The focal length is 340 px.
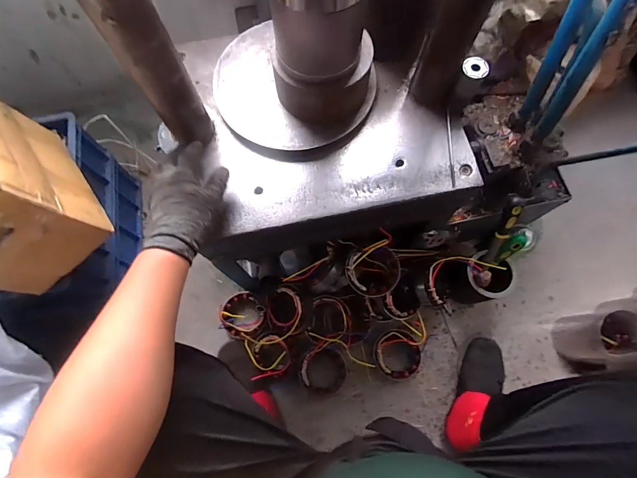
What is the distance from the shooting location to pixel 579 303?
1.093m

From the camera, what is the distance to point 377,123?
55.2 centimetres

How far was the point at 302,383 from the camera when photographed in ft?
2.669

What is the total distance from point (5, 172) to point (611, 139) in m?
1.635

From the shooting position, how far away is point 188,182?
427 mm

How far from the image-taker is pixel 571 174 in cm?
111.9

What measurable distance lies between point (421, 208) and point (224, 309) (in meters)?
0.543

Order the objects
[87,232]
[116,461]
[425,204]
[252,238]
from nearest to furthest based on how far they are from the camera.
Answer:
[116,461] → [87,232] → [425,204] → [252,238]

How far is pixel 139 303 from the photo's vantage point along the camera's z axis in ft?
1.195

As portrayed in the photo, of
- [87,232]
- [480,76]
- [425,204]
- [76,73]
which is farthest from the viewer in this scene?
[76,73]

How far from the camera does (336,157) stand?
0.531m

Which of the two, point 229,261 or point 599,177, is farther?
point 599,177

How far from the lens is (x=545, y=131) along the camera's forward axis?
0.574 meters

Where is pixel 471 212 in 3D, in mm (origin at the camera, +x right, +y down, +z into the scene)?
(319, -54, 700)

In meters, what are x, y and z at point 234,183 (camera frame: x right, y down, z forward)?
(-0.131, -0.086, 0.521)

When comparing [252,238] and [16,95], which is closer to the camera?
[252,238]

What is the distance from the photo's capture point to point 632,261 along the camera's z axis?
1.022m

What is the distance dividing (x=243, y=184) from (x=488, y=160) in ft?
1.498

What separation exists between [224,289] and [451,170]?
653 millimetres

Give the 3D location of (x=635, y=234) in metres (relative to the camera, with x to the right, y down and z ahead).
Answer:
(0.956, -0.015, 1.011)

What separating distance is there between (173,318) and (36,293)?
1.341ft

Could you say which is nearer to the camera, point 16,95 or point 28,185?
point 28,185

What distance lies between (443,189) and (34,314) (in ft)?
2.566
